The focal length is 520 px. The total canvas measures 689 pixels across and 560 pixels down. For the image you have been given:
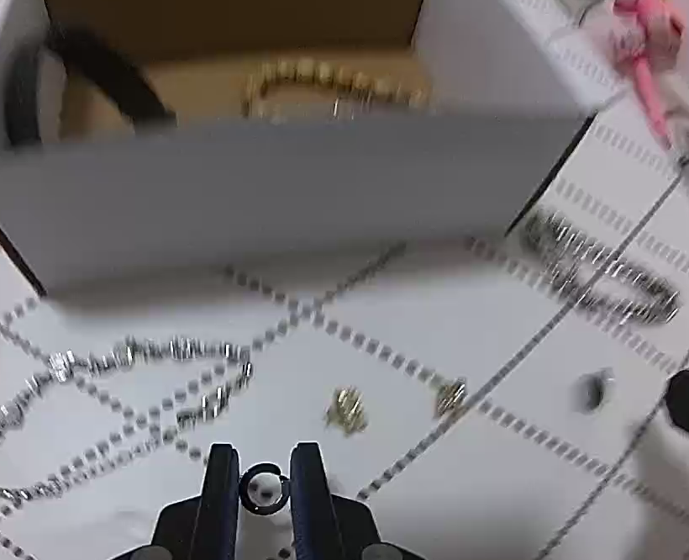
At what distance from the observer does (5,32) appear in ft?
0.403

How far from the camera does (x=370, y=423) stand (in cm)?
15.7

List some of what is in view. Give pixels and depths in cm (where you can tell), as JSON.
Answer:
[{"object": "thin silver chain", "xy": [105, 416]}, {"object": "white dotted tablecloth", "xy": [424, 509], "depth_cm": 14.7}, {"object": "open white cardboard box", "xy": [256, 198], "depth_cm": 14.1}, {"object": "small black ring", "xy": [249, 499]}]

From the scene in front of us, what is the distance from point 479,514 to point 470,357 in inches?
2.08

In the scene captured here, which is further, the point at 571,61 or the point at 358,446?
the point at 571,61

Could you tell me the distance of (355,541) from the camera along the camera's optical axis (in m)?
0.080

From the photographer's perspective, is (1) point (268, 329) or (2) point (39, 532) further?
(1) point (268, 329)

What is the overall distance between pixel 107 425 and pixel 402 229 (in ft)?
0.384

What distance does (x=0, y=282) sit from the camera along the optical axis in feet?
0.506

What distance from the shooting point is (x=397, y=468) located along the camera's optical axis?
151 mm

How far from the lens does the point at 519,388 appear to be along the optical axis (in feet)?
0.563

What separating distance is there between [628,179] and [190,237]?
216 mm

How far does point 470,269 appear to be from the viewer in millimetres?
190

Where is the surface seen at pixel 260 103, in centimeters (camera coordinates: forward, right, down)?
(20.6, -3.3, -7.5)

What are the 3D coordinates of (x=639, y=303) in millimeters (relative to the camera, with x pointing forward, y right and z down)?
(200, 131, 8)

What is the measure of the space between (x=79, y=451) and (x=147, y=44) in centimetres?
17.5

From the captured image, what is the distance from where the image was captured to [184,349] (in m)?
0.157

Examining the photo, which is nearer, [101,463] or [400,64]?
[101,463]
